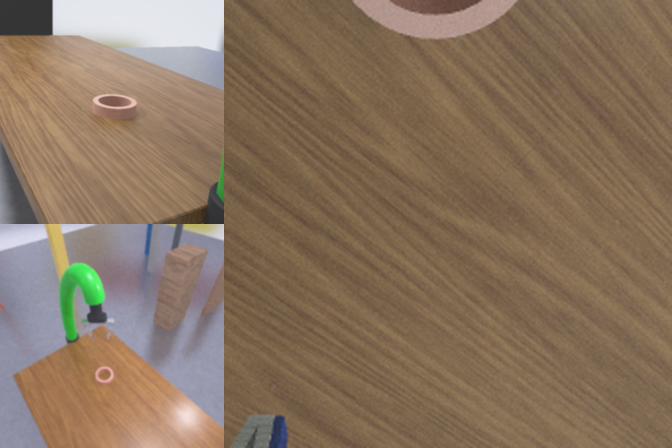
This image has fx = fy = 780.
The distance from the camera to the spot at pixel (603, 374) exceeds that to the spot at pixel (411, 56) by 5.7 inches.
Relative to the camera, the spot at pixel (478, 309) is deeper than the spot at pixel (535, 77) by 3.7 inches.
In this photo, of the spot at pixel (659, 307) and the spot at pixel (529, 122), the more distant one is the spot at pixel (659, 307).
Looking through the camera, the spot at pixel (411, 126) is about 17.0 inches away.
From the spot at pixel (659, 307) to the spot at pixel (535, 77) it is 7.5 inches.
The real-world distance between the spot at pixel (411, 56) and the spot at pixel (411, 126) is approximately 1.6 inches.
